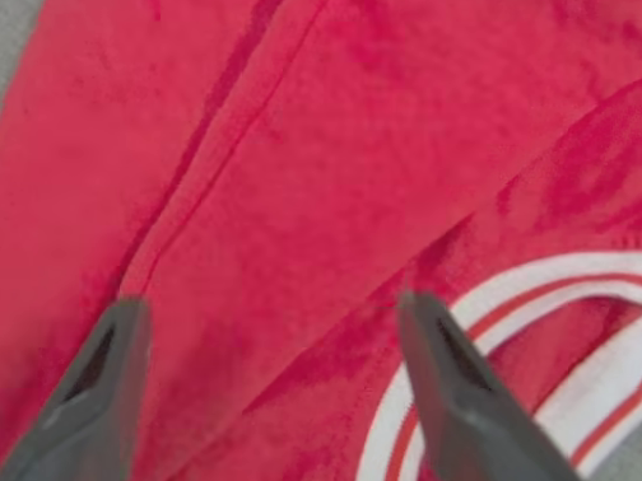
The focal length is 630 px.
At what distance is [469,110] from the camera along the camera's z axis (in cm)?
20.4

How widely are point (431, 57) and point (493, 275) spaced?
7.3 centimetres

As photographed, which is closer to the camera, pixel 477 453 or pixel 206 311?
pixel 477 453

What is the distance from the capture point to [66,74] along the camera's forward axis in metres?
0.18

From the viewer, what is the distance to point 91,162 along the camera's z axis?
0.17 metres

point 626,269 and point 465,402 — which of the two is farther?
point 626,269

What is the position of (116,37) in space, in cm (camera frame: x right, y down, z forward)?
(-6.3, -6.3, 18.7)

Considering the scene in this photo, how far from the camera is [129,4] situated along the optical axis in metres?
0.19

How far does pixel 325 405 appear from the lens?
182 mm

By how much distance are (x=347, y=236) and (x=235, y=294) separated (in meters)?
0.04

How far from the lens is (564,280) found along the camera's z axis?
200 millimetres

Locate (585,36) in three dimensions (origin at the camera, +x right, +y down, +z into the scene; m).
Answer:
(0.090, -0.071, 0.219)

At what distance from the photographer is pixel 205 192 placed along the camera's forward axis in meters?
0.18

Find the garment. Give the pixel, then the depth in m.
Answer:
[361, 97], 0.198 m

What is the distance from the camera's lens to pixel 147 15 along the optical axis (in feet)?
0.62

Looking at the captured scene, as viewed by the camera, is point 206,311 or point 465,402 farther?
point 206,311

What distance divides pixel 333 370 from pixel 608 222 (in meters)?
0.10

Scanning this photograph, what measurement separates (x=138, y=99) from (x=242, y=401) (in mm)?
93
